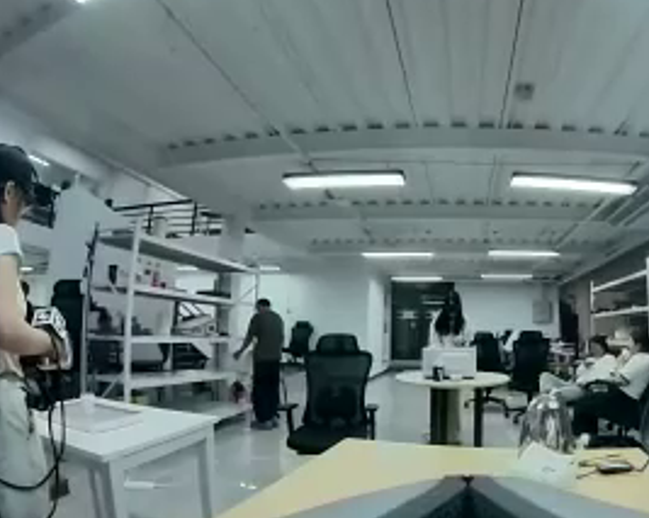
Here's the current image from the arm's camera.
the surface at 370,480 → the surface at 125,266 length (feet):
10.3
distance camera to the surface at 455,151 (feet):
9.7
closer to camera (the surface at 562,108 vs the surface at 339,122):
surface at 562,108
distant one of the surface at 188,35, the surface at 570,317:
surface at 570,317
camera range to the surface at 125,266 (feet):
10.8
sensor-to-surface at 370,480 distance (feet):
2.7
